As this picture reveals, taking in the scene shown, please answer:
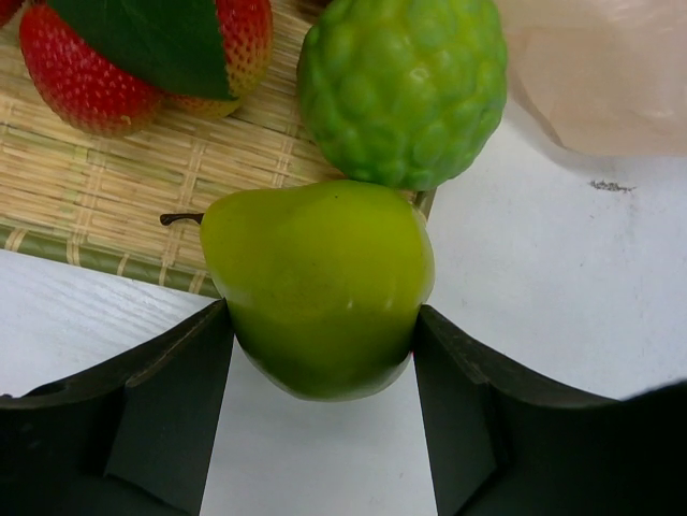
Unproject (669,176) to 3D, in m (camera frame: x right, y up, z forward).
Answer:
(0.185, 0.049, 0.232)

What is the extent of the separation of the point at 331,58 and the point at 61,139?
0.373 ft

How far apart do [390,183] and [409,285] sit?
4.4 centimetres

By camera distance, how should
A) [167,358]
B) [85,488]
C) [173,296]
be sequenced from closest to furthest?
[85,488] < [167,358] < [173,296]

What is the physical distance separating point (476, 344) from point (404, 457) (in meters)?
0.137

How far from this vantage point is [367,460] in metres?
0.211

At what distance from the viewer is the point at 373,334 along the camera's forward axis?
0.121 m

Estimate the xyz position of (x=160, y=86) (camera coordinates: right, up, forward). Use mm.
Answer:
(-56, 56, 131)

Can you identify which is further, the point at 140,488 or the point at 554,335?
the point at 554,335

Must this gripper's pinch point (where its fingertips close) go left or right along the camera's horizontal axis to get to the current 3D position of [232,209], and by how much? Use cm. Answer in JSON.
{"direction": "left", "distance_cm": 3.0}

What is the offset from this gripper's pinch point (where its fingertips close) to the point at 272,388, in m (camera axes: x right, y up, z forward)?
(-0.026, -0.041, 0.048)

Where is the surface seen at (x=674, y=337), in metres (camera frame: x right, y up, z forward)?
(0.197, -0.043, 0.243)

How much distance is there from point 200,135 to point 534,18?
165 mm

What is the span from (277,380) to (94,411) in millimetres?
72

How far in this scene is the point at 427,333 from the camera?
4.79 inches

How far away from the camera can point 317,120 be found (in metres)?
0.147

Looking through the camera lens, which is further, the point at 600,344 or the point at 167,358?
the point at 600,344

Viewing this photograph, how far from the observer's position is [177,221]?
17.7 cm

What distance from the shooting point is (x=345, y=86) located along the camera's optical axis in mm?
136

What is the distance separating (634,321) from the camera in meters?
0.236

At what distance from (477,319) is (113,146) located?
18.6 centimetres

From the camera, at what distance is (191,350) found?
0.106 metres

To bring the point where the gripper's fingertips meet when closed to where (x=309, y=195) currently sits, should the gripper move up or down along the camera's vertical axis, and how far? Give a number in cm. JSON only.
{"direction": "up", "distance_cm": 3.8}

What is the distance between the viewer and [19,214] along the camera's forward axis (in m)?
0.164

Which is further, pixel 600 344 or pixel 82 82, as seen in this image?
pixel 600 344

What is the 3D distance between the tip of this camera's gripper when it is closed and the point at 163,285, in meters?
0.076

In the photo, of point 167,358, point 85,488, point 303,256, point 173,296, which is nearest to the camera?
point 85,488
